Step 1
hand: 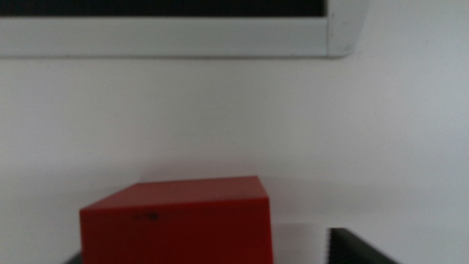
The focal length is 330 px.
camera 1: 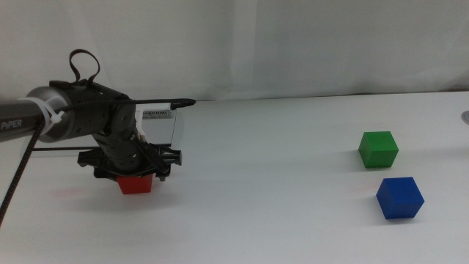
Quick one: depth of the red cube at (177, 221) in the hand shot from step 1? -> Roughly 98 millimeters from the viewpoint.
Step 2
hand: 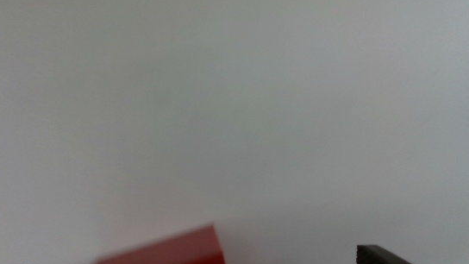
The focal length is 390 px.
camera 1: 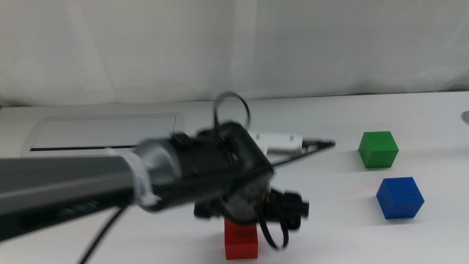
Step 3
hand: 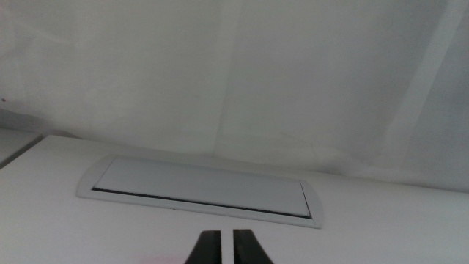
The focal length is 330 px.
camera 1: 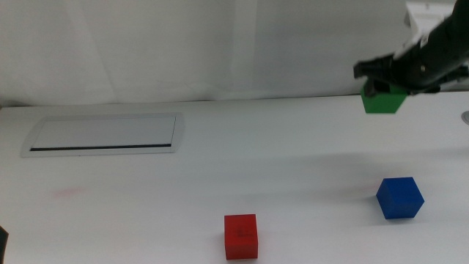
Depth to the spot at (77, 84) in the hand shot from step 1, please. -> Maybe 154 millimeters.
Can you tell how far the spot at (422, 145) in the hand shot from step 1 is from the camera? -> Close to 143 millimeters.
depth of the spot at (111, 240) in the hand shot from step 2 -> Roughly 174 millimeters from the viewpoint.
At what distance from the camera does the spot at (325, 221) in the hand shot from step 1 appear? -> Roughly 148 millimeters.
